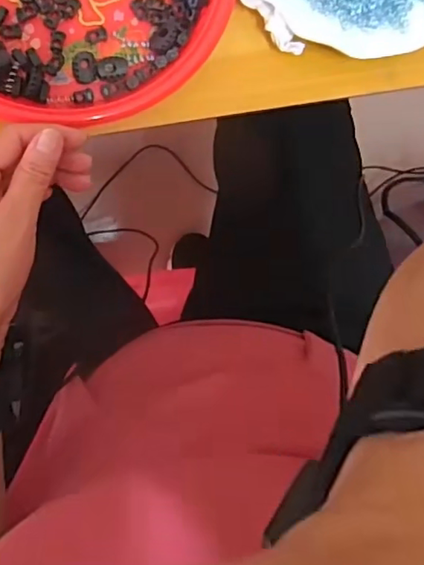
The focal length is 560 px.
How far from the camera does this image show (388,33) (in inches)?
15.70

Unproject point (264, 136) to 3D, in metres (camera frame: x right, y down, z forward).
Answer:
(0.051, -0.144, 0.546)

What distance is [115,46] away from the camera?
36.3cm

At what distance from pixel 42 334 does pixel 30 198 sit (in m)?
0.233

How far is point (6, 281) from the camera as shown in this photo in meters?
0.284

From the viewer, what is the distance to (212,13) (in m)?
0.364

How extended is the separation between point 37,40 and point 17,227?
15.5 centimetres

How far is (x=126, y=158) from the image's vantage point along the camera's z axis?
0.912m

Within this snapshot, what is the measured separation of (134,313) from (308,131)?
24.4cm

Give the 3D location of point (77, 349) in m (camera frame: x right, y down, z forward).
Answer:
(-0.121, 0.056, 0.516)

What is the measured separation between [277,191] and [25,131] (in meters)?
0.302

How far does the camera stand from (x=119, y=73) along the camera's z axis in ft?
1.186

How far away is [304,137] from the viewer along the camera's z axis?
55.5 centimetres

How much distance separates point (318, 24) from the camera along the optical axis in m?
0.386

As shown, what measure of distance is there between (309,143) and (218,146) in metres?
0.091

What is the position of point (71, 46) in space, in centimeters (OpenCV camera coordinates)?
(-9.5, -16.2, 35.4)

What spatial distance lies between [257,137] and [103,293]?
21.1 cm

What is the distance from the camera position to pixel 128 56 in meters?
0.367
